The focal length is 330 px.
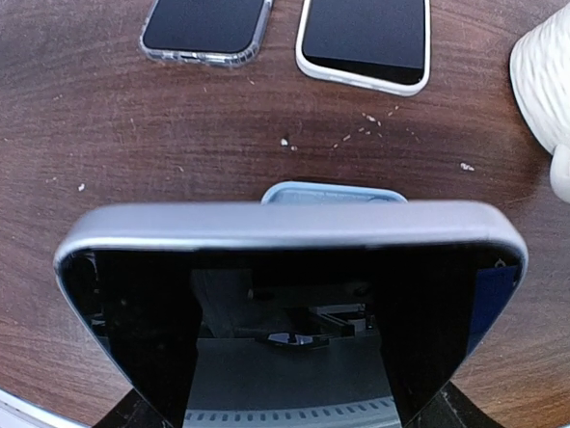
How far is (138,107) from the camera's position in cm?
17.0

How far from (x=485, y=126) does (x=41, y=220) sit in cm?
27.9

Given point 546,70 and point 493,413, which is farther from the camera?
point 493,413

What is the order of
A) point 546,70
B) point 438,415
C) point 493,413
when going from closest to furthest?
point 438,415, point 546,70, point 493,413

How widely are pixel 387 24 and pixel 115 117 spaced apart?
0.168 m

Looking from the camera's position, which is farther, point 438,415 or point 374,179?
point 374,179

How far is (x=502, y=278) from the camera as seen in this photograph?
4.0 centimetres

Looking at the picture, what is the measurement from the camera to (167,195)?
16.6 centimetres

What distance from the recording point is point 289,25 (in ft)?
0.567

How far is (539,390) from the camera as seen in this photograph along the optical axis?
15.2 centimetres

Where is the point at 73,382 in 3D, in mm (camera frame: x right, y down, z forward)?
(-134, 107, 158)

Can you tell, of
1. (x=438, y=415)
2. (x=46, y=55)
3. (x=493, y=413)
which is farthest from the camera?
(x=46, y=55)

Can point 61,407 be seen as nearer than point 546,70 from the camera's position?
No

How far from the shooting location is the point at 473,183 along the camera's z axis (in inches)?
6.45

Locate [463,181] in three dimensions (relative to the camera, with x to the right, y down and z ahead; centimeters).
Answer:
(10.0, -1.8, 16.4)

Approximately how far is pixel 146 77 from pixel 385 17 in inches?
5.74

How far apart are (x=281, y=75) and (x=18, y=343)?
0.246m

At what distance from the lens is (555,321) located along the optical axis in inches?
6.13

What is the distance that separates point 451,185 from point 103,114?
0.206 metres

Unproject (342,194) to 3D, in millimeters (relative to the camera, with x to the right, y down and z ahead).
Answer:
(29, -10, 163)

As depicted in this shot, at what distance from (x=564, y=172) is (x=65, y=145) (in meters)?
0.301

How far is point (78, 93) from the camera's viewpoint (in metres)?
0.172

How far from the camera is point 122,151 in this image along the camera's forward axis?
0.169m
